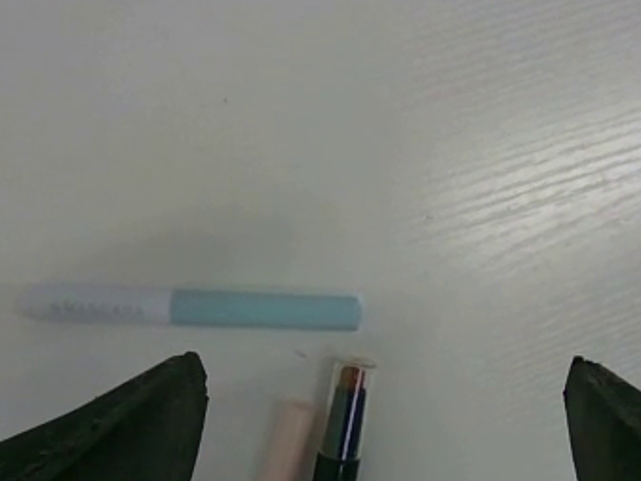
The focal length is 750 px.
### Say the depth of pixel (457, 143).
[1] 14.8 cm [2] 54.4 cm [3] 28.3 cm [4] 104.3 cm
[3]

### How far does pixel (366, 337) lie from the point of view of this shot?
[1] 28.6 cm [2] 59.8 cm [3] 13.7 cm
[1]

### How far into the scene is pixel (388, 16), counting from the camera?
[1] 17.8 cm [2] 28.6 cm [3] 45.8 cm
[2]

